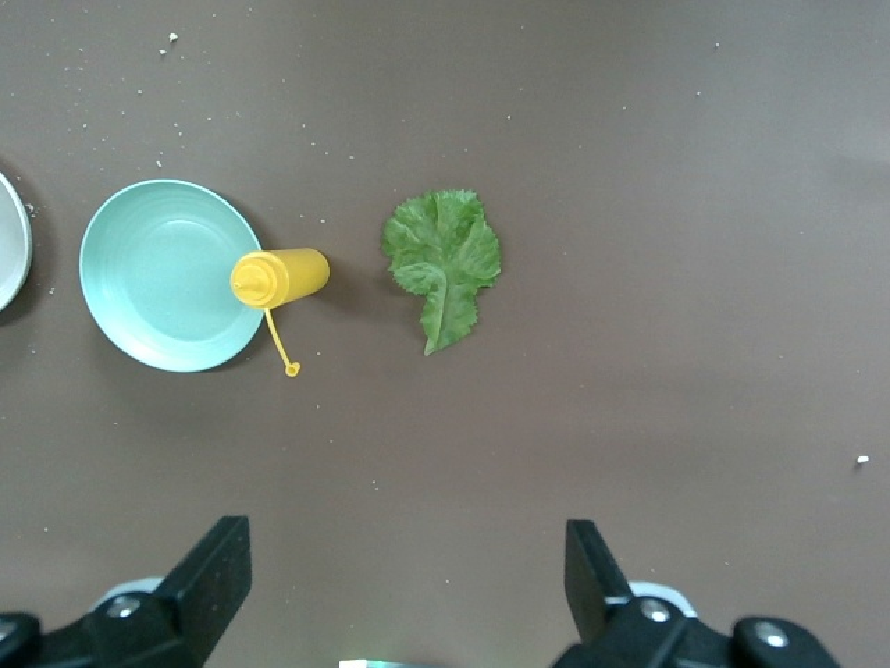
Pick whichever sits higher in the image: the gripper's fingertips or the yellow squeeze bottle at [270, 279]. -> The yellow squeeze bottle at [270, 279].
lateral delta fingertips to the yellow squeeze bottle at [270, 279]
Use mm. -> 126 mm to the left.
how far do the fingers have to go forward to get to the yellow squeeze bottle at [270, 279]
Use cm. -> ~26.9 cm.
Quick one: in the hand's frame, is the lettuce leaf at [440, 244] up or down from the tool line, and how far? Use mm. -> 108 mm up.
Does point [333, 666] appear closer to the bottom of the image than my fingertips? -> Yep.
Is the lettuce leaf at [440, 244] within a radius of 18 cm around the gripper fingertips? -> Nope.
